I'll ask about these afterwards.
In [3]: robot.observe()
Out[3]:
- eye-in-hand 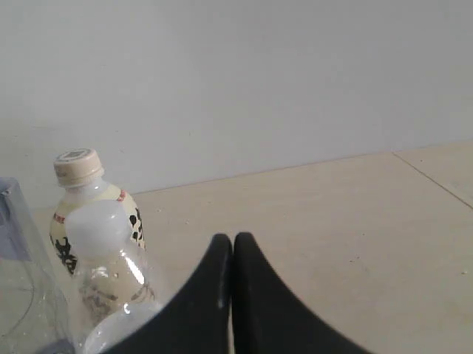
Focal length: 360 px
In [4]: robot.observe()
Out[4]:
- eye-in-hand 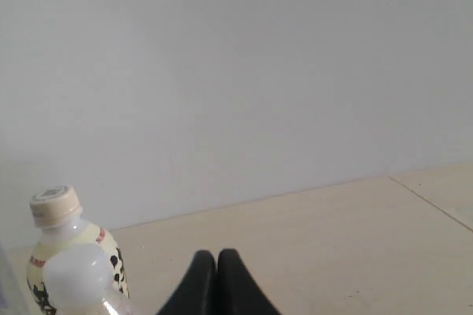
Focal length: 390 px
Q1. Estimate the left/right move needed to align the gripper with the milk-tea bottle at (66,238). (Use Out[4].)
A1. Left by 3.9 inches

